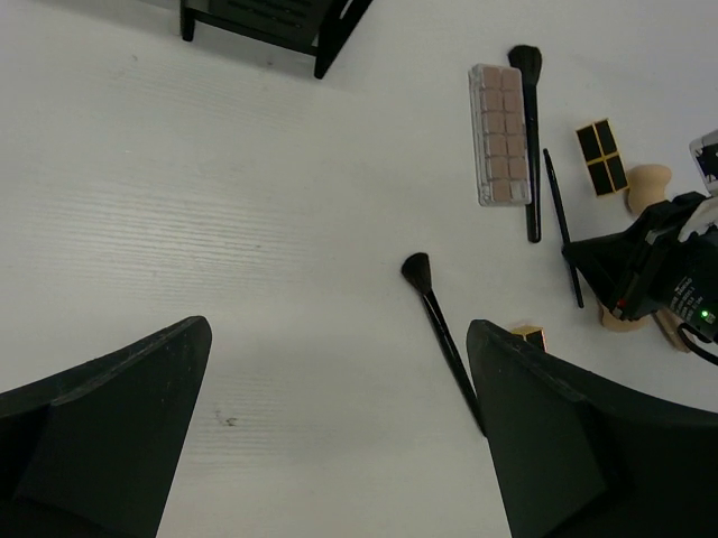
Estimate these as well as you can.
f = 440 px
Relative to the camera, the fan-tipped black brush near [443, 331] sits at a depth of 37.2cm.
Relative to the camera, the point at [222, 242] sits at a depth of 32.1cm.
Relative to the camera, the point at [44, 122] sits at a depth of 28.5cm.
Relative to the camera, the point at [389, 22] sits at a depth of 37.5cm.
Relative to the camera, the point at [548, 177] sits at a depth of 42.8cm.
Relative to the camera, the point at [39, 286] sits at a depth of 28.1cm.
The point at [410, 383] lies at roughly 36.8cm from the camera.
